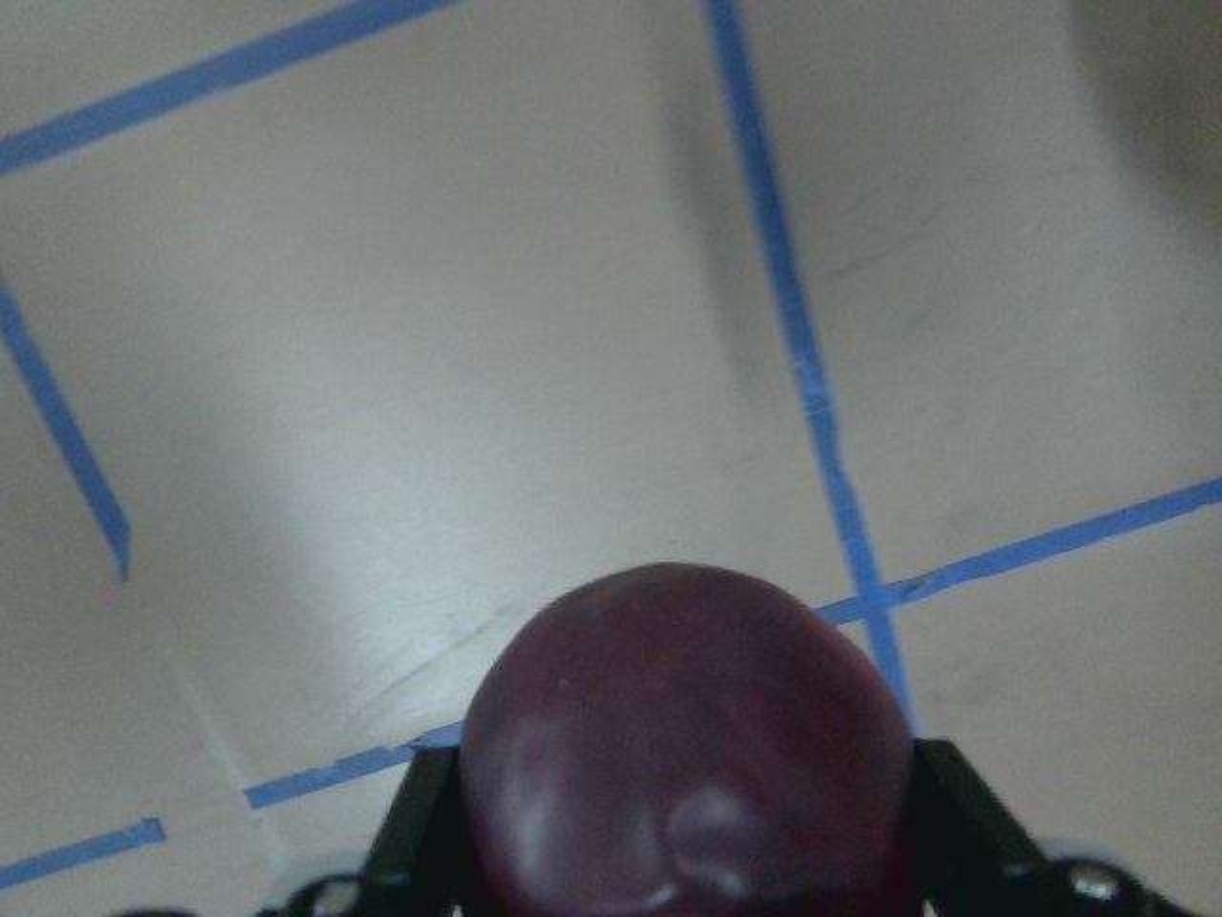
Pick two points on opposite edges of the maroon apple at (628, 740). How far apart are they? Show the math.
True size ≈ 7.2 cm
Edge pixels: (463, 740), (909, 740)
Size in pixels = 909 − 463 = 446 px
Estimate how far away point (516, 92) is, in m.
0.269
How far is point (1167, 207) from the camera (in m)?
0.285
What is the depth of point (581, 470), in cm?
30.6
